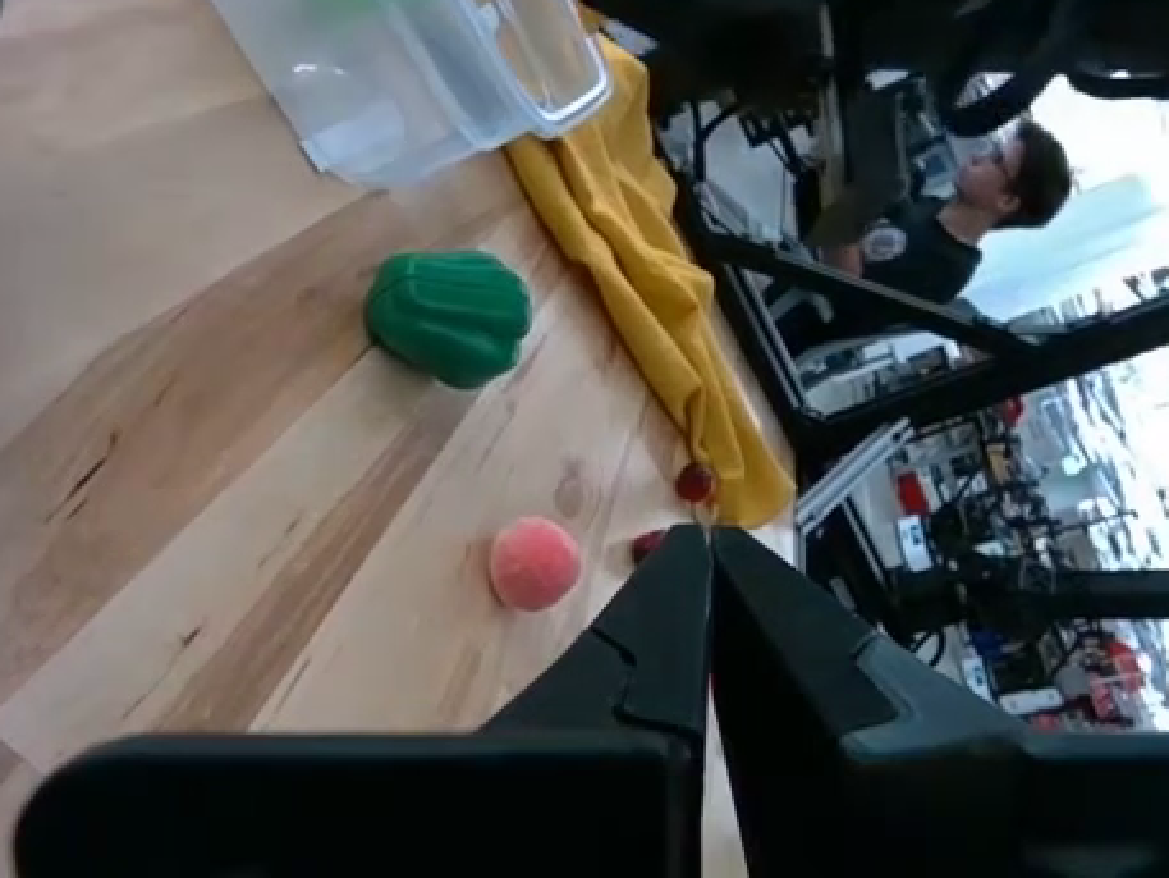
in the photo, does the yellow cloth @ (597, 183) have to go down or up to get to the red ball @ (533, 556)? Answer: Down.
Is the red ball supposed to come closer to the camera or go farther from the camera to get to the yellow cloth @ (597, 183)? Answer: Farther.
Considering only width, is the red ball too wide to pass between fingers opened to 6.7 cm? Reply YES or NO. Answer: NO.
